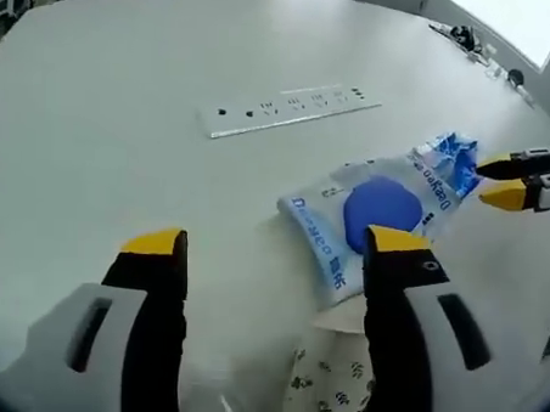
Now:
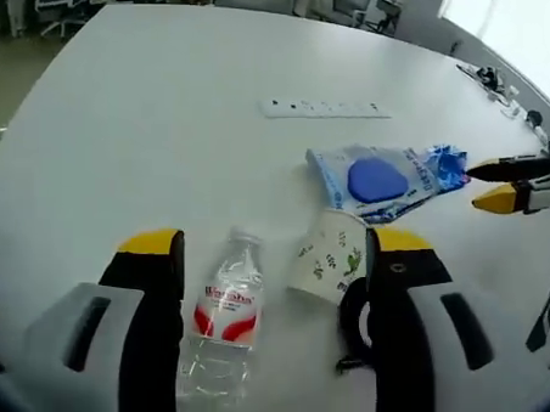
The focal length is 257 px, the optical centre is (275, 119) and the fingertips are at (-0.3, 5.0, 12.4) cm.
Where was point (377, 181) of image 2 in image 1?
[382, 210]
